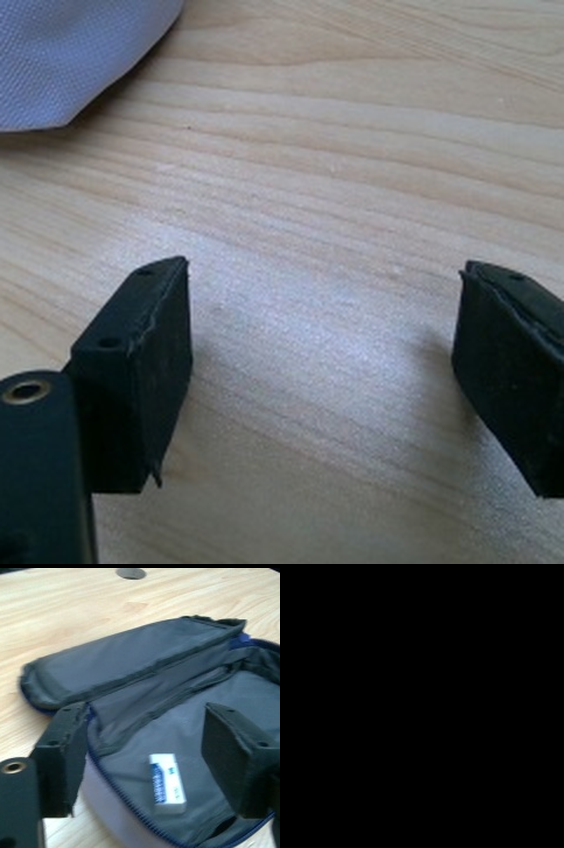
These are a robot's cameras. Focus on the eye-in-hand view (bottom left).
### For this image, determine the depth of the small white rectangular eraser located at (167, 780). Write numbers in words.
Seven inches

